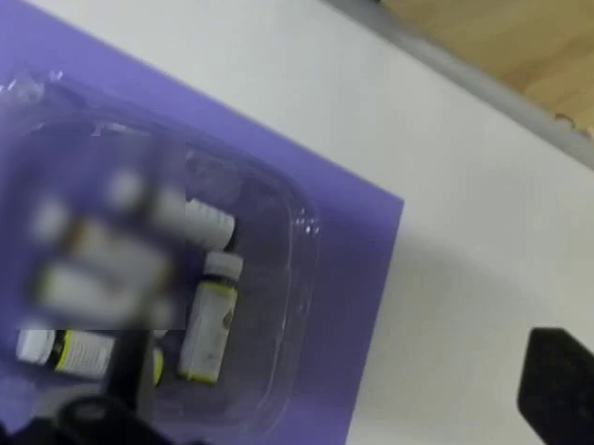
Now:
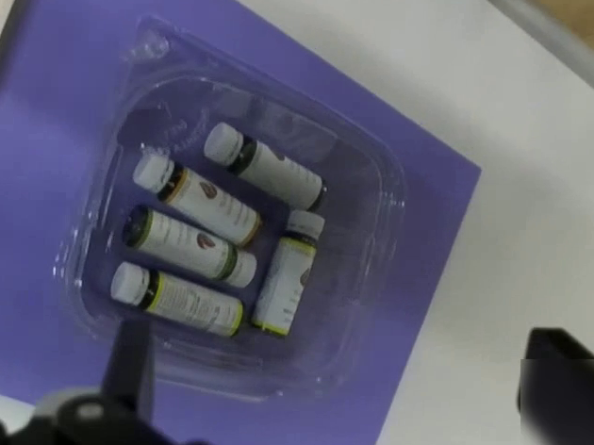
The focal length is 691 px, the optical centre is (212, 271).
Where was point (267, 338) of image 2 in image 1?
[195, 387]
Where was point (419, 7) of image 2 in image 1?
[312, 46]
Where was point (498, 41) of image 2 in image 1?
[397, 75]
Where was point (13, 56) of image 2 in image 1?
out of view
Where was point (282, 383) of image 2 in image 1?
[218, 438]
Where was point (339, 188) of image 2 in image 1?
[254, 226]
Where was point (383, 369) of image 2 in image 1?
[328, 413]
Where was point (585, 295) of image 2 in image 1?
[532, 318]
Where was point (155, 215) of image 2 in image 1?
[56, 268]
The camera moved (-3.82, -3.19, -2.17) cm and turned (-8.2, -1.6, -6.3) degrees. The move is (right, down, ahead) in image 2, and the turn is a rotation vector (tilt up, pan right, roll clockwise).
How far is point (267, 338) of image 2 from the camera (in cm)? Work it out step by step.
In image 1: (195, 387)
Lens distortion: small
Without the rotation = (195, 387) rotated by (8.2, 1.6, 6.3) degrees = (207, 286)
Shift in x = 207 - 267 = -60 px
Pixels from centre = 207 - 212 = -5 px
Depth = (focal length · move right - pixels from centre · move ahead) / shift = (691 · (-3.82) - (-5) · (-2.17)) / (-60) = (-2639.62 - 10.85) / (-60) = -2650.47 / (-60) = 44.2 cm
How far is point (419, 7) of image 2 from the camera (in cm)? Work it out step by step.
In image 1: (312, 46)
Lens distortion: small
Without the rotation = (312, 46) rotated by (8.2, 1.6, 6.3) degrees = (370, -56)
Shift in y = -56 - 7 = -63 px
Pixels from centre = -56 - 271 = -327 px
Depth = (focal length · move down - pixels from centre · move ahead) / shift = (691 · (-3.19) - (-327) · (-2.17)) / (-63) = (-2204.29 - 709.59) / (-63) = -2913.88 / (-63) = 46.3 cm
